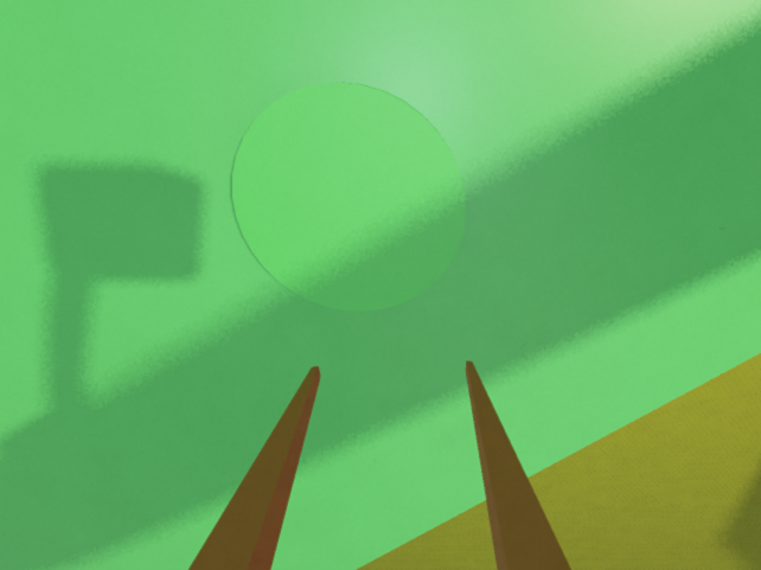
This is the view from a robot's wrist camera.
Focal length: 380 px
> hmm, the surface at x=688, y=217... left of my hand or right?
For the surface at x=688, y=217, it's right.
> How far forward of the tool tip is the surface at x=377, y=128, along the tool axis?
44 mm forward.
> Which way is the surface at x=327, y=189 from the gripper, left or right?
Pretty sure it's left.
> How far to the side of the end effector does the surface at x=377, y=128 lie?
Best guess: 4 mm to the left.
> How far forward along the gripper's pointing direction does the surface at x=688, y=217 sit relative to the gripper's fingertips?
Something like 45 mm.
